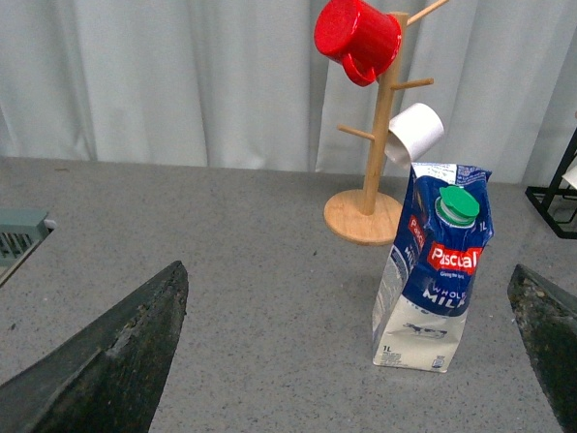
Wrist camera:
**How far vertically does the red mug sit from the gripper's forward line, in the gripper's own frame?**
up: 21 millimetres

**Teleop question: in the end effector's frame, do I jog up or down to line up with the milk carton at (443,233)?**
down

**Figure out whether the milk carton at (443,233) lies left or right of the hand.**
right

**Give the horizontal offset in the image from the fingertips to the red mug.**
right: 40 millimetres

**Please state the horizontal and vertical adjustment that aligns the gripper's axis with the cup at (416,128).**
right: 133 millimetres and down: 99 millimetres

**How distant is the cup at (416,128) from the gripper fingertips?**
446 millimetres

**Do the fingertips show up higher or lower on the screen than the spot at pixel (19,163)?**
lower

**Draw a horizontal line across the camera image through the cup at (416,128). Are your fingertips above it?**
no

